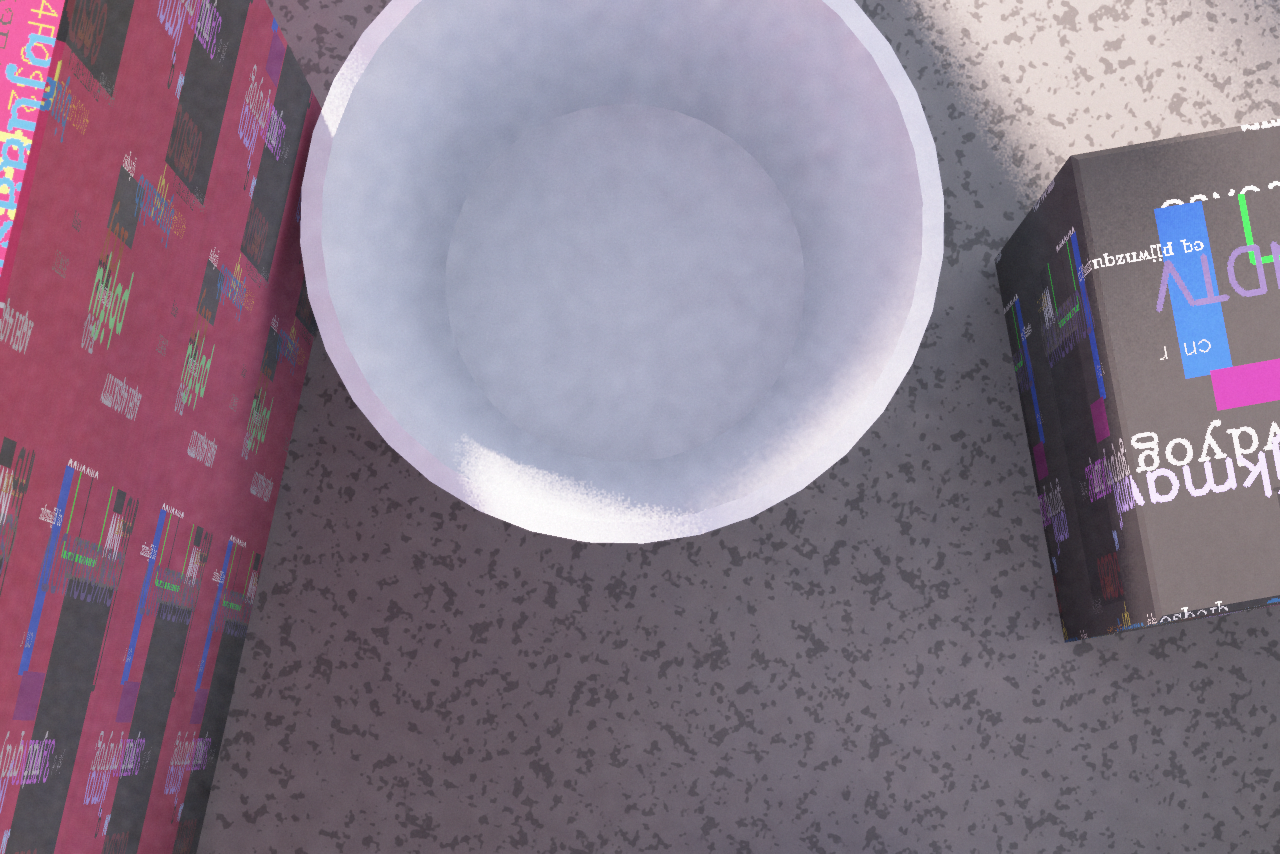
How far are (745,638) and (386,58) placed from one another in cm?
12.4

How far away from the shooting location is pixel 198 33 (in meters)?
0.464

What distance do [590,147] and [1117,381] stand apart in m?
0.145

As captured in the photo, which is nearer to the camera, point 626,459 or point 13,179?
point 13,179

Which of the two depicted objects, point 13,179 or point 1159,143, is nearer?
point 13,179

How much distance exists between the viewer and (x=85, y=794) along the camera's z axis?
20.10 inches

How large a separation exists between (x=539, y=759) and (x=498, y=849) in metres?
0.016

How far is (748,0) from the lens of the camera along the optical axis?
1.985ft

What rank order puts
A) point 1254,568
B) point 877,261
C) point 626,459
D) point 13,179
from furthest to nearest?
1. point 626,459
2. point 877,261
3. point 1254,568
4. point 13,179

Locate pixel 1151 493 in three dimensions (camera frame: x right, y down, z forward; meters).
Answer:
(0.067, 0.009, 0.543)

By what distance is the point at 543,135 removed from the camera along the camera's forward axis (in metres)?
0.665

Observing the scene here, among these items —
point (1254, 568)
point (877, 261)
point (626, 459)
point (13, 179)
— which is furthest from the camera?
point (626, 459)

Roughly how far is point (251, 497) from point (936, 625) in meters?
0.114

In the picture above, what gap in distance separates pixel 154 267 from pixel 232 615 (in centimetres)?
17.2

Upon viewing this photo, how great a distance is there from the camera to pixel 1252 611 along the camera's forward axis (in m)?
0.663

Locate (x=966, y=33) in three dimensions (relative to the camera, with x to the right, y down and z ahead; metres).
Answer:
(0.053, -0.064, 0.670)

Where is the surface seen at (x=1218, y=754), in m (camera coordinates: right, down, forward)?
(0.092, 0.052, 0.662)

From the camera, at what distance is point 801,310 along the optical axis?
0.663 metres

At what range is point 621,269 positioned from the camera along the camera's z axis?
26.13 inches

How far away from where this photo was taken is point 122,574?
1.640ft

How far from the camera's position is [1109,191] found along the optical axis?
1.790 ft

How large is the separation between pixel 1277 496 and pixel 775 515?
0.449ft
